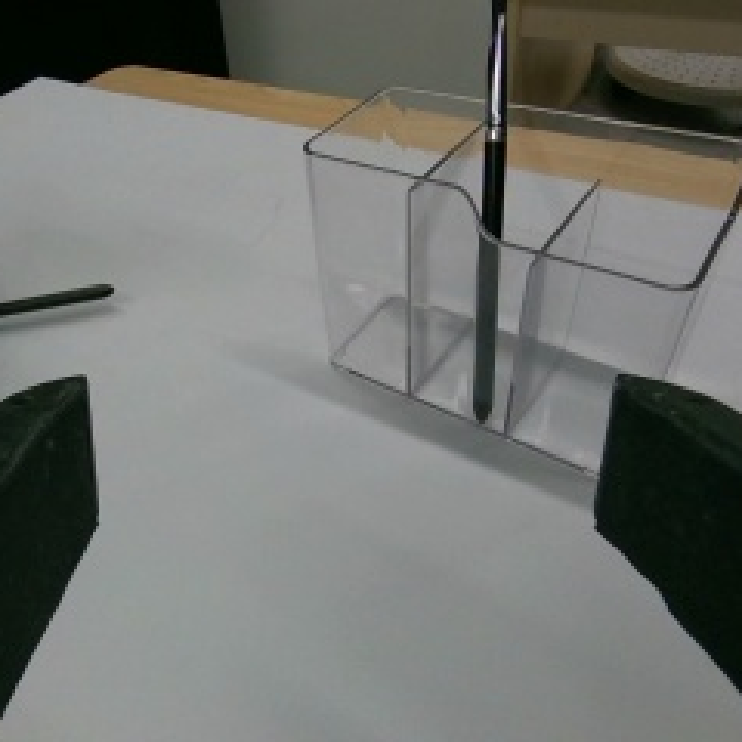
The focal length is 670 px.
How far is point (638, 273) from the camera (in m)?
0.236
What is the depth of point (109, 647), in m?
0.213
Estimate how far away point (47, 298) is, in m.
0.344
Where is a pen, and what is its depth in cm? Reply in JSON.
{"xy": [493, 146], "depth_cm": 23.1}
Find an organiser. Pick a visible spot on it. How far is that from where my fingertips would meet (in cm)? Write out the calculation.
Where the fingertips would meet: pixel (338, 409), depth ≈ 11.2 cm
Organiser: pixel (626, 193), depth ≈ 22.6 cm
Ahead = object depth - fingertip depth = 22.6 - 11.2 = 11.4 cm
Right of the fingertips ≈ 10.6 cm
Down from the fingertips ≈ -6.7 cm
Distance = √(ahead² + right² + down²) = √(11.4² + 10.6² + (-6.7)²) = 16.9 cm
